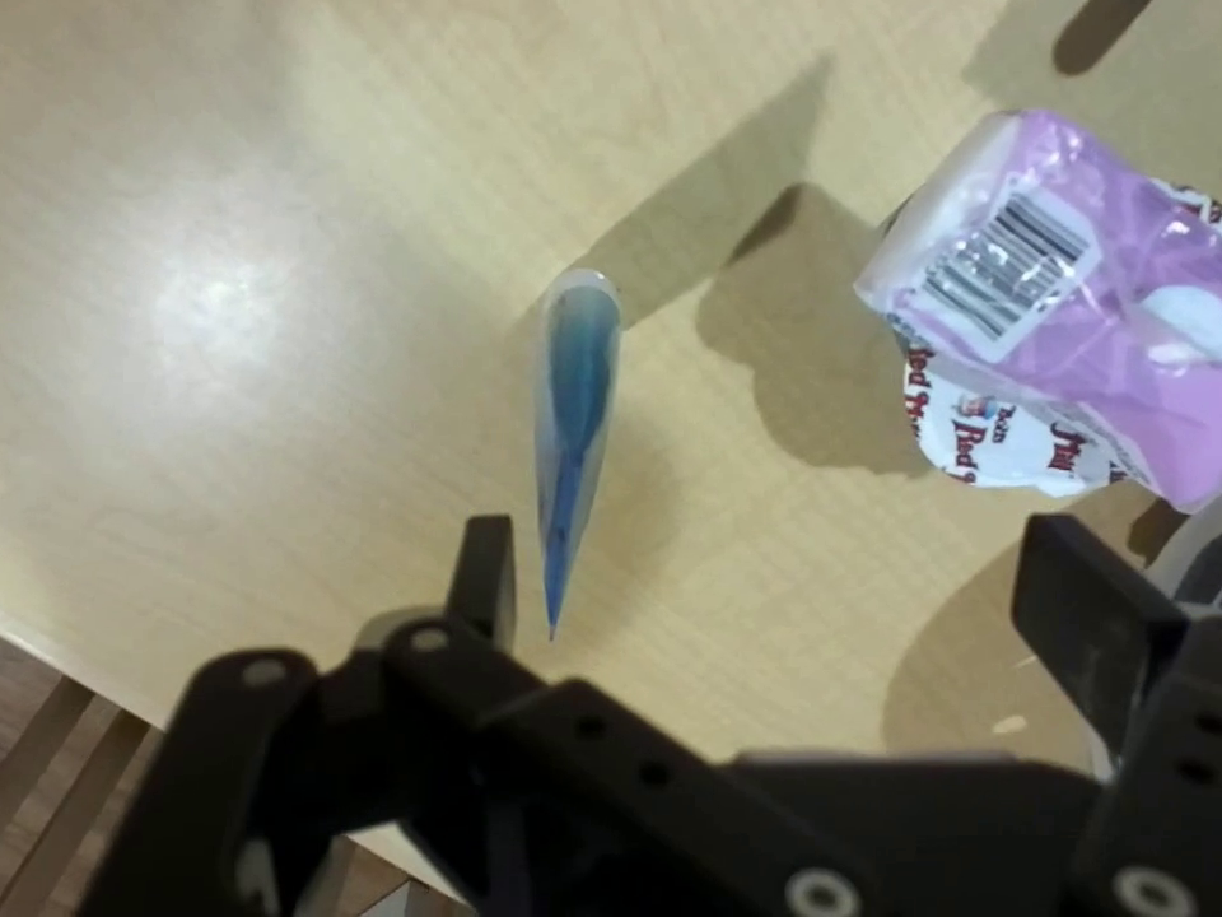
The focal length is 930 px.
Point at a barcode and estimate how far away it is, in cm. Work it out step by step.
Location: (994, 278)
Edges: (980, 230), (1049, 302)
Size in pixels = √((1049 − 980)² + (302 − 230)²) = 100 px
True size ≈ 2.4 cm
Depth = focal length × true size / size in pixels = 930 × 2.4 / 100 = 22.3 cm
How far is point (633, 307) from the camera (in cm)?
34.2
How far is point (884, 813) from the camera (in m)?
0.089
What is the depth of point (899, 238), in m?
0.236
